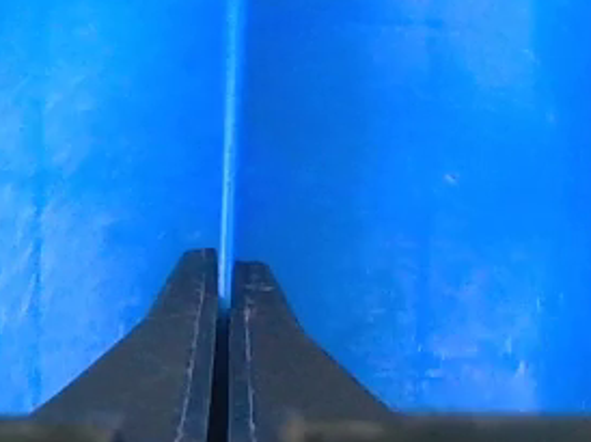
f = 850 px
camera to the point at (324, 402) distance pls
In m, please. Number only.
0.084
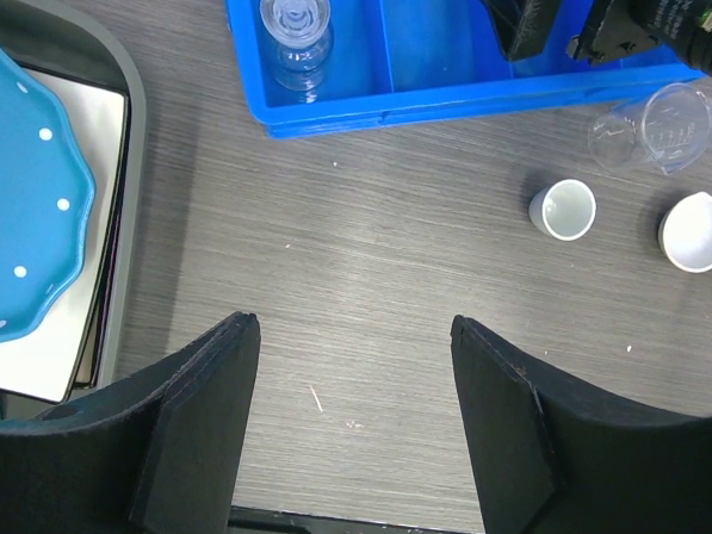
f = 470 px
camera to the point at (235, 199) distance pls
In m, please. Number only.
0.356
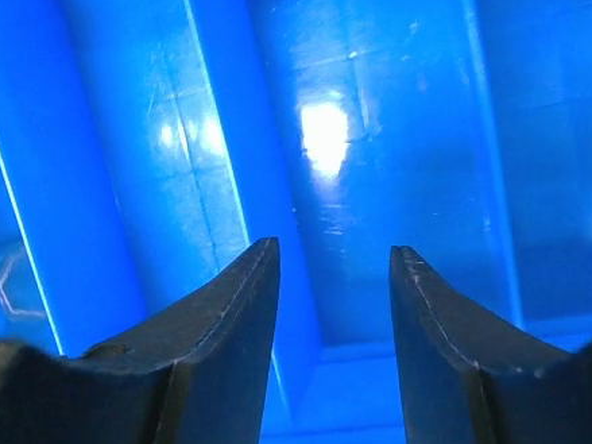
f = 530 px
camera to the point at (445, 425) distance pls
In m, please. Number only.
0.067
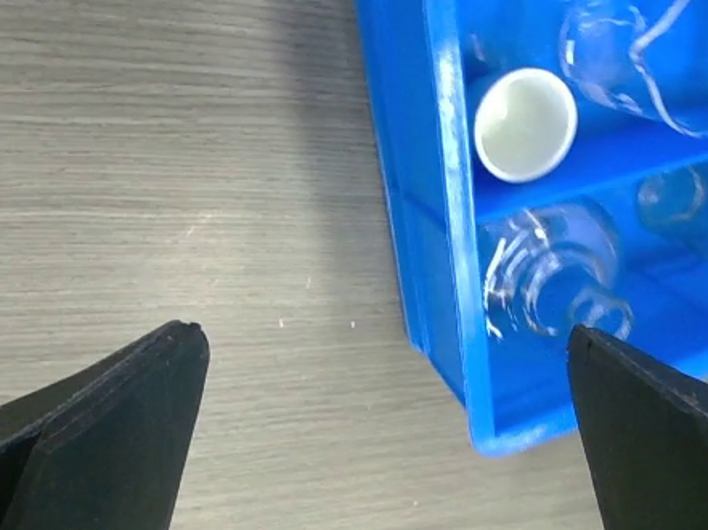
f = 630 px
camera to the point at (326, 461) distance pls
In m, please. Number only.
0.331
